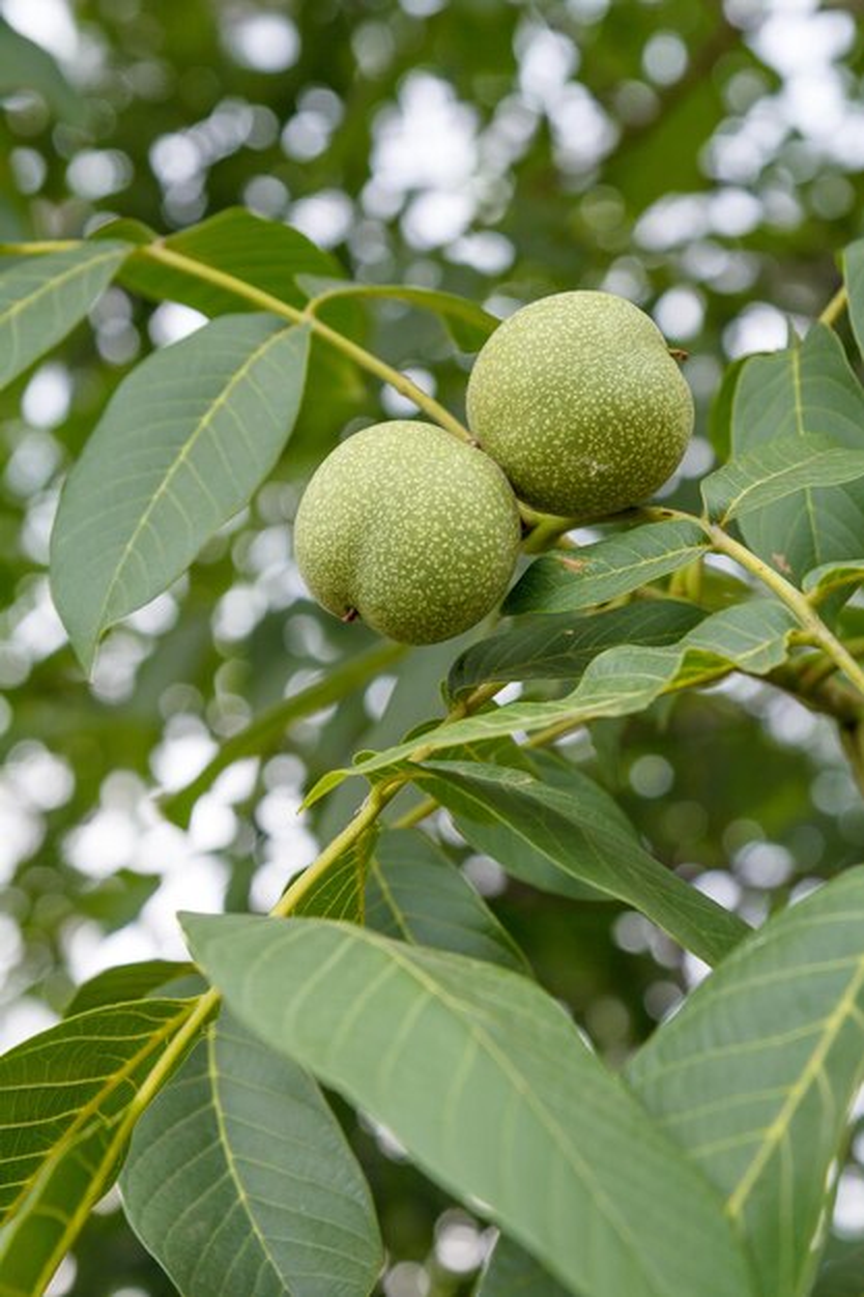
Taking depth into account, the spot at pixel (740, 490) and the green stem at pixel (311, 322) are 11.8cm apart.
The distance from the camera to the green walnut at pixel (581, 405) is 48.7cm.
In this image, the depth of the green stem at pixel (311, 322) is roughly 54.8cm.
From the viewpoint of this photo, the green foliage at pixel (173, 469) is 50.7cm away.
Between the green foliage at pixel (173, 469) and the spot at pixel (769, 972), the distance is 19.2cm.
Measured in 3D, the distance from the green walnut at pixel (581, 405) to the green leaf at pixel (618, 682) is 9.3cm.
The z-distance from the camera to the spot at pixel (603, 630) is 49.0cm.
